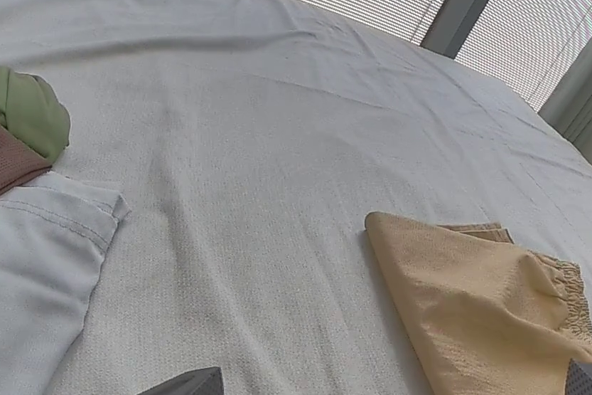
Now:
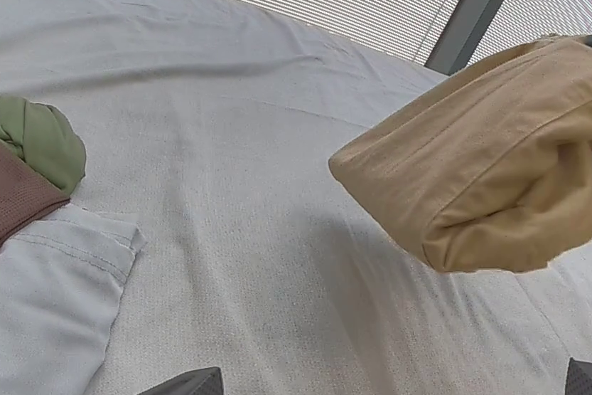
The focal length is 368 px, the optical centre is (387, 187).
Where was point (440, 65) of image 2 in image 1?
[436, 46]
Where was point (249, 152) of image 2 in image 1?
[239, 123]
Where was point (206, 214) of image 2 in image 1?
[192, 183]
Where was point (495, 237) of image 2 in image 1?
moved
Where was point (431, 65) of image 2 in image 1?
[426, 45]
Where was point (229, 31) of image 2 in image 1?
[220, 7]
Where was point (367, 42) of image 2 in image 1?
[361, 21]
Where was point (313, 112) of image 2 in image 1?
[305, 86]
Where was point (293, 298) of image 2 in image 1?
[281, 268]
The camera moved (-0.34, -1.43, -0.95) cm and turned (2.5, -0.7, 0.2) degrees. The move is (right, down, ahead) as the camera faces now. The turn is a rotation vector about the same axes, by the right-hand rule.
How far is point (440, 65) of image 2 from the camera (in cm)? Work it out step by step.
Match in image 1: (436, 46)
Lens distortion: small
Without the rotation = (436, 46) rotated by (-2.5, 0.7, -0.2) degrees = (439, 64)
Disparity in x = 439 - 440 = -1 px, too small to triangulate
Estimated depth ~ 146.6 cm
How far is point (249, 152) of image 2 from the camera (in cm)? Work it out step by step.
Match in image 1: (239, 123)
Lens distortion: too large to triangulate
Estimated depth ~ 41.5 cm
